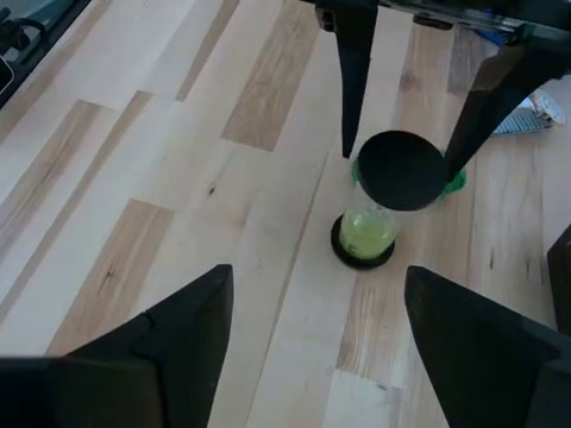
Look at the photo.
Q: What distance separates the point at 283,389 from the camera?
[A] 128 millimeters
[B] 237 millimeters
A: [B] 237 millimeters
Q: Compute the depth of the point at 262,139 in camera coordinates.
[A] 723 millimeters
[B] 322 millimeters
[C] 482 millimeters
[D] 214 millimeters
A: [B] 322 millimeters
Q: Which is more close to camera, the point at 339,356 or the point at 199,83?
[A] the point at 339,356
[B] the point at 199,83
A: [A] the point at 339,356
Q: Guess how far the point at 358,214 is from the lens.
[A] 247 millimeters
[B] 152 millimeters
[C] 401 millimeters
[D] 94 millimeters
A: [A] 247 millimeters
Q: Tell me how far into the scene the point at 236,259 sits, measured from the camera.
[A] 553 millimeters
[B] 1116 millimeters
[C] 274 millimeters
[D] 2253 millimeters
A: [C] 274 millimeters
